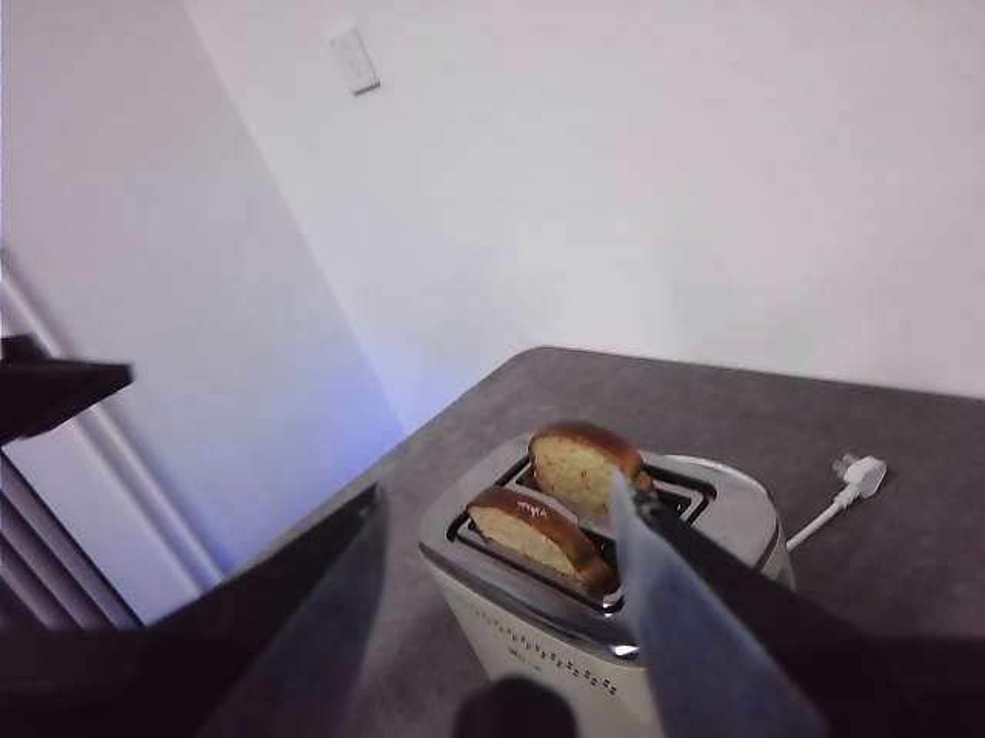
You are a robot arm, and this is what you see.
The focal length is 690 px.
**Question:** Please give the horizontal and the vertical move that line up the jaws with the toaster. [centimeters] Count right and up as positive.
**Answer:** 1.6, -22.1

